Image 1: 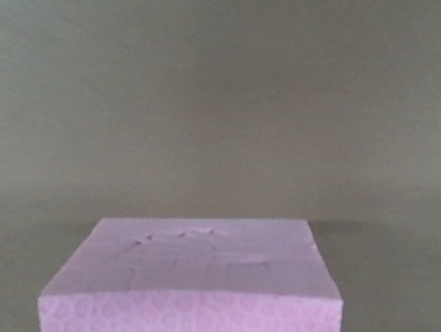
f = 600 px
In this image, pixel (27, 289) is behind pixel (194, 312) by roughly 99 mm.
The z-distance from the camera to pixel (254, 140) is 210 mm.
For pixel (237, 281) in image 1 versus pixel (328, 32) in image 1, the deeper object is pixel (328, 32) in image 1.
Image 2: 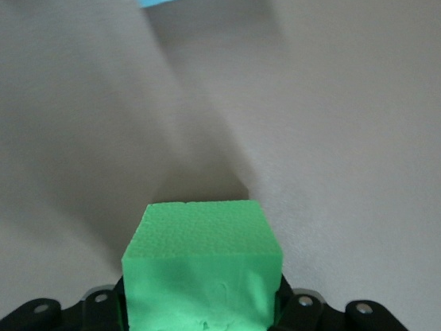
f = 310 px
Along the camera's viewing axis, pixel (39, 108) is 149 mm out.
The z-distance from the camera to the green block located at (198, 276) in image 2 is 116 mm.
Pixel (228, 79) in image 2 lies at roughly 158 mm from the camera.
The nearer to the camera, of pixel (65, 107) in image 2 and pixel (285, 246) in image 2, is pixel (65, 107) in image 2.
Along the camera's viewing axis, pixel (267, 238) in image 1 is 169 mm out.
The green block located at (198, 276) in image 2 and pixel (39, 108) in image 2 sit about 110 mm from each other.
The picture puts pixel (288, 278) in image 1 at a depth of 129 mm.
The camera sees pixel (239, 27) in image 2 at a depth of 153 mm.
